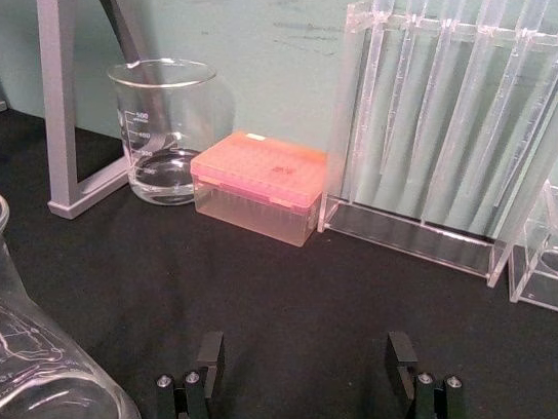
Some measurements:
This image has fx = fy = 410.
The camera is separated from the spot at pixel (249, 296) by 298 millimeters.
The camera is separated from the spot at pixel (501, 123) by 323 millimeters.
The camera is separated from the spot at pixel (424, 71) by 328 millimeters.
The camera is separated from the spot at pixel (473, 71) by 312 millimeters.
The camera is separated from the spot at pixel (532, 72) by 296 millimeters.
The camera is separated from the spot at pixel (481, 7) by 287 millimeters.
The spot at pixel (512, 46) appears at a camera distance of 273 millimeters.
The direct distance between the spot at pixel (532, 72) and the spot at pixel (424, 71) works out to 78 millimeters.
